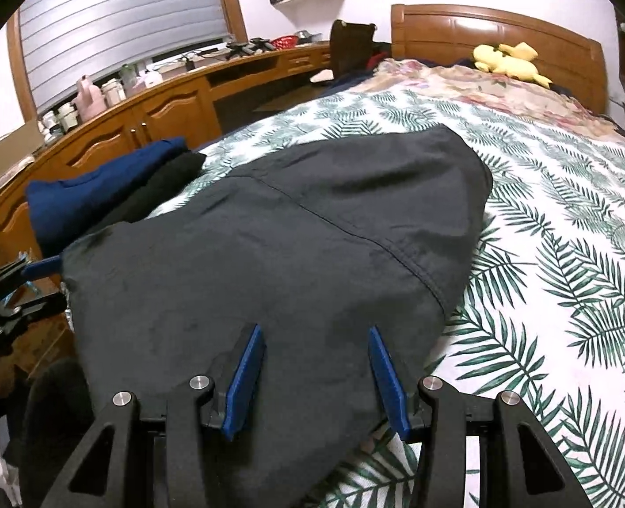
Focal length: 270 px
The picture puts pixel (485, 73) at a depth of 0.93 metres.
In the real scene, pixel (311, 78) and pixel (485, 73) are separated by 0.95 metres, point to point.
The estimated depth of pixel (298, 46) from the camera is 1.41 metres.
